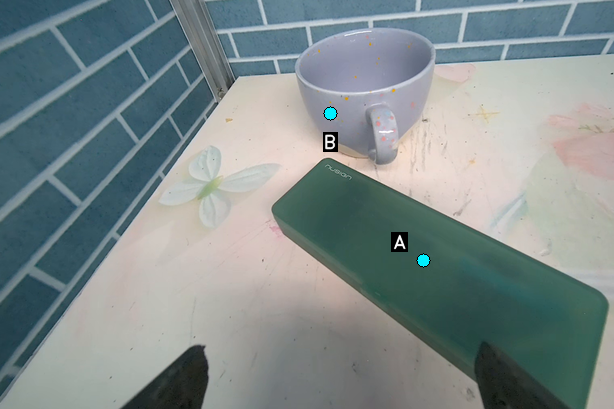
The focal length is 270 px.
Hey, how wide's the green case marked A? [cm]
7.5
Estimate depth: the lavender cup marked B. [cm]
22.4
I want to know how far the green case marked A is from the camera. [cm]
17.6
